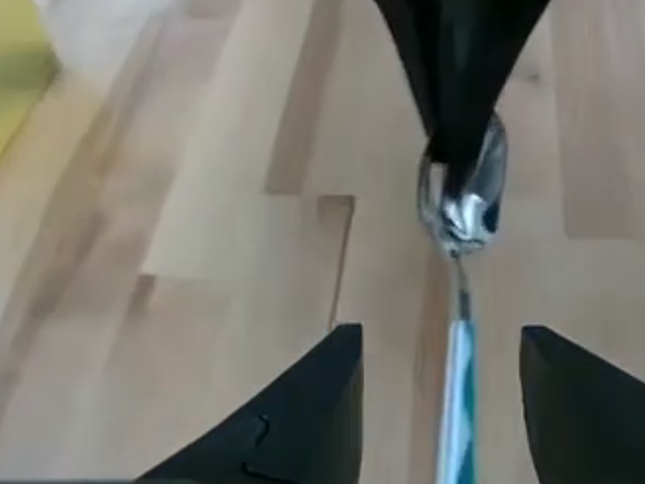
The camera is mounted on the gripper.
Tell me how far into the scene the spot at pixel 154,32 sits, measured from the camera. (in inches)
14.8
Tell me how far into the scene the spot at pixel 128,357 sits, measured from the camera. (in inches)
10.0
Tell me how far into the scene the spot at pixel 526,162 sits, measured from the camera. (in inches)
10.7
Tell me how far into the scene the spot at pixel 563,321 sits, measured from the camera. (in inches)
8.9
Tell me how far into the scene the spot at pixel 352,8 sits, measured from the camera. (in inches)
14.0
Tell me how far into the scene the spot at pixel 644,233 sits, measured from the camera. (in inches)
9.4
